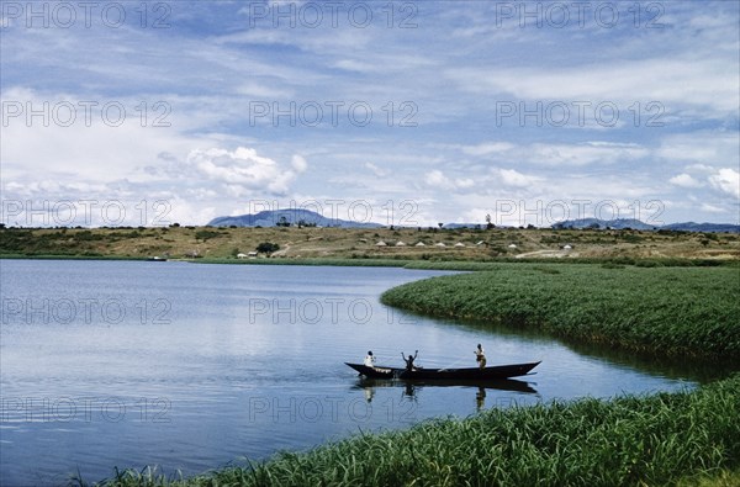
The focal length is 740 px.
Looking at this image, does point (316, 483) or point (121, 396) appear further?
point (121, 396)

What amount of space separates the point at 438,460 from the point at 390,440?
5.55 ft

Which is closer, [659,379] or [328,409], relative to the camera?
[328,409]

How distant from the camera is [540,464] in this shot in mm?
16562

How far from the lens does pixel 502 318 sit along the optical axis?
6038 cm

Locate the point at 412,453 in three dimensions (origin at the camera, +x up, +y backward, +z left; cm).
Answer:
(-482, -1703, -98)

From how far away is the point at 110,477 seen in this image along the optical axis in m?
20.7

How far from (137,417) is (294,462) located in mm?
13088

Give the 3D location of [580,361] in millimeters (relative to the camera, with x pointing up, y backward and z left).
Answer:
(-6686, -41844, -11874)

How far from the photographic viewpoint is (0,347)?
44.7 meters

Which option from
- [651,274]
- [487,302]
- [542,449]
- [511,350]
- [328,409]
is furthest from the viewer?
[651,274]

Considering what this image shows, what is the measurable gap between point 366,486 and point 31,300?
2691 inches

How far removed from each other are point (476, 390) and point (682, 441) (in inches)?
615

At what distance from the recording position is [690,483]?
53.0 feet

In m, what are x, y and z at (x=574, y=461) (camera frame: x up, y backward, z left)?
(-4.92, -16.69, -4.60)

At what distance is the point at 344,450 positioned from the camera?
18500 millimetres

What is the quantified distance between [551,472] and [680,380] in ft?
73.2

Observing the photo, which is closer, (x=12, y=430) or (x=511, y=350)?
(x=12, y=430)

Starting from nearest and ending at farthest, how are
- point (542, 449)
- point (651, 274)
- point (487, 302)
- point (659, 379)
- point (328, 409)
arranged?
point (542, 449) < point (328, 409) < point (659, 379) < point (487, 302) < point (651, 274)

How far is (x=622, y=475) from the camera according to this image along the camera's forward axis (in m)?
16.5

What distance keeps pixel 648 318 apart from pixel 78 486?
3690 centimetres

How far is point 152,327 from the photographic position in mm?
56188

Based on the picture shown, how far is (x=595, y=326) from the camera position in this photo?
49.8 m
